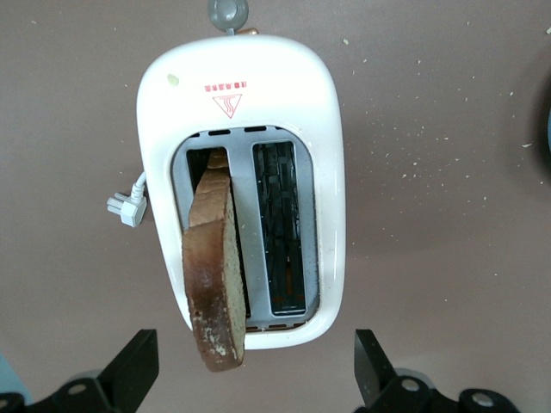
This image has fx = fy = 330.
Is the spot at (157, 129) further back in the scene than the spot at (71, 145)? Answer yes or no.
No.
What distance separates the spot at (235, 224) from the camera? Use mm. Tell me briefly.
The spot at (235, 224) sits about 225 millimeters away.
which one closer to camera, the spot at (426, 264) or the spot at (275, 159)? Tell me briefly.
The spot at (275, 159), it seems.
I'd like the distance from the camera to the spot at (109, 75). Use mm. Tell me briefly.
Close to 337 millimeters.
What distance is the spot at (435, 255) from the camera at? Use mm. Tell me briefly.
Depth: 409 millimeters.
